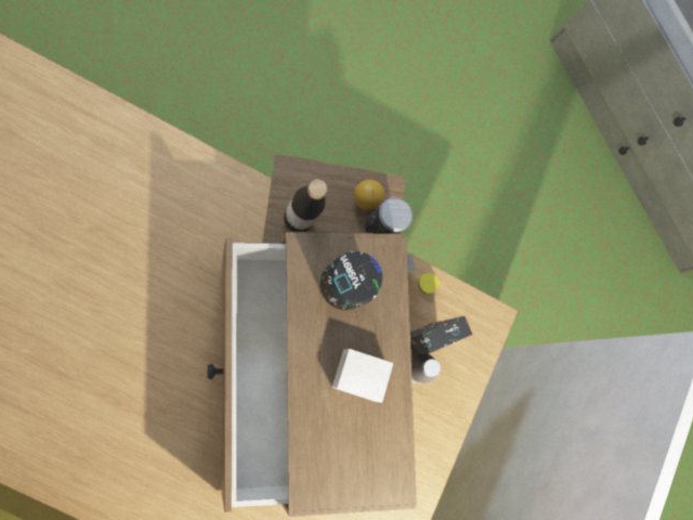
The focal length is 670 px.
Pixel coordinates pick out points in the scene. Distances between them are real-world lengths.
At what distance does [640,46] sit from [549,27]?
0.496 meters

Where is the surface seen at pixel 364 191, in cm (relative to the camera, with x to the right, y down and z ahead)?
(3.5, -13.6, 133.3)

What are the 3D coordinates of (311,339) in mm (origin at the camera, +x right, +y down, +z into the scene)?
(-60, 135, 1139)

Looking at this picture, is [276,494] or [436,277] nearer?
[276,494]

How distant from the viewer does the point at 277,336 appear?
129.4 centimetres

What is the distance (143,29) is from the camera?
77.77 inches

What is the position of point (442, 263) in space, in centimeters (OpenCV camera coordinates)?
(29.2, 1.2, 205.3)

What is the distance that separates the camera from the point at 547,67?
2245mm

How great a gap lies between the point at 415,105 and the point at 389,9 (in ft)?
1.082

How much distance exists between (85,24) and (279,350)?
125.1 cm

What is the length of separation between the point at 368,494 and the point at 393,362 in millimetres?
222

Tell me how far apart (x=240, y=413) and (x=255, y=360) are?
4.00 inches

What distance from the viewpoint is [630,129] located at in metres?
2.022

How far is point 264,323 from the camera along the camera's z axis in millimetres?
1293

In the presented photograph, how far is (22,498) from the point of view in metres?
1.137

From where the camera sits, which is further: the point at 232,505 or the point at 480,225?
the point at 480,225

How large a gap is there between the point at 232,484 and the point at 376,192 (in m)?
0.608

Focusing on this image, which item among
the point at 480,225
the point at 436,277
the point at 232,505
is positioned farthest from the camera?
the point at 480,225

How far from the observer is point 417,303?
1378 millimetres

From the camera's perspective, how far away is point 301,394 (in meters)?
1.121

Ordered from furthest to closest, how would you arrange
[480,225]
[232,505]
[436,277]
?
1. [480,225]
2. [436,277]
3. [232,505]

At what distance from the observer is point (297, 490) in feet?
3.591
